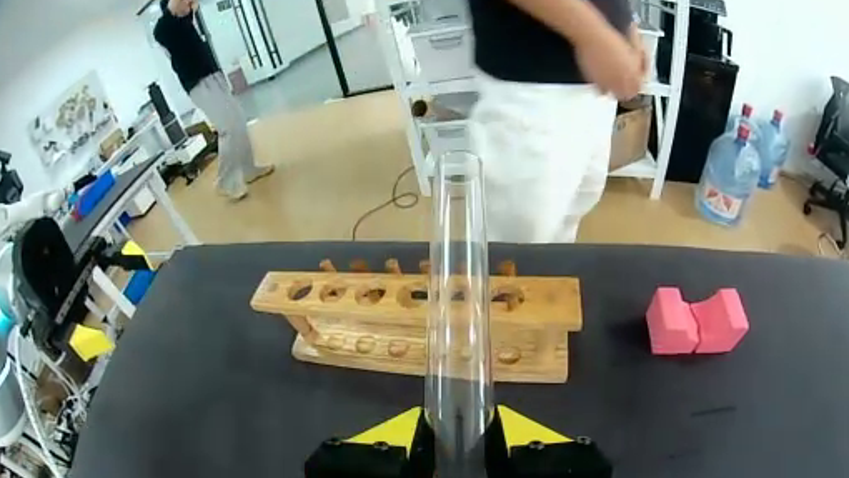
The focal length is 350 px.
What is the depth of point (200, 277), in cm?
39.7
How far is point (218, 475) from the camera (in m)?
0.221
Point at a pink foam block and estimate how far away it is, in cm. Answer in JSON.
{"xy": [670, 320], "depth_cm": 24.1}
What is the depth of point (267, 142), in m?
2.686
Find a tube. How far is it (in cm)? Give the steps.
Pixel: (460, 403)
Edge pixels: (428, 420), (490, 420)
Size in pixels = 490 - 428 = 62 px
True size ~ 1.9 cm
Distance from the camera = focal length * true size / size in pixels = 350 * 1.9 / 62 = 10.7 cm
